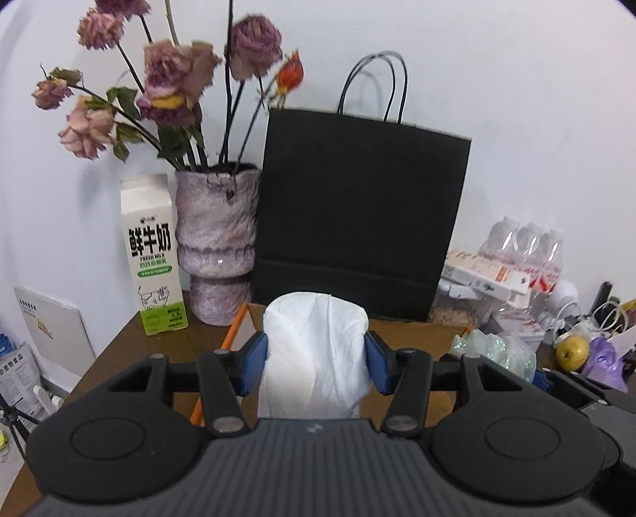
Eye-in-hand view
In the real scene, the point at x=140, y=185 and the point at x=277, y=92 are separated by 24.2 centimetres, point to point.
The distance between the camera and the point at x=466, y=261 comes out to 42.2 centimetres.
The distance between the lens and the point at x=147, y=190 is 34.1 centimetres.
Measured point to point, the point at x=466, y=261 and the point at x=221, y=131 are 44.2 centimetres apart.
